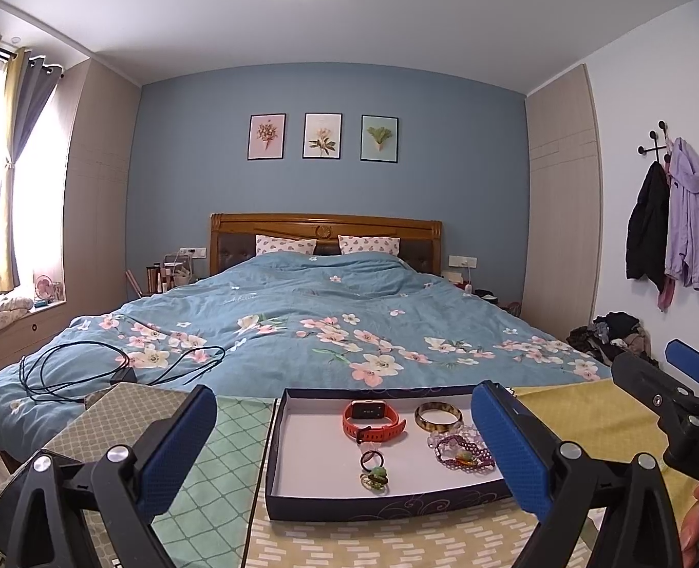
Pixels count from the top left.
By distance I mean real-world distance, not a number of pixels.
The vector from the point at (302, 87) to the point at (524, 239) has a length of 2.30 m.
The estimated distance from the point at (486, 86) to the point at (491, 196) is 1.07 m.
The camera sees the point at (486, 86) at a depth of 2.27 m.
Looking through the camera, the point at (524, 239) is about 2.49 m away.
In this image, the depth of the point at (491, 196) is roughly 2.42 m.
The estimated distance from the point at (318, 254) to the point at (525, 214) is 1.84 m.
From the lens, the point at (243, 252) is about 2.29 m away.
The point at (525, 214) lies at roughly 2.45 m from the camera.
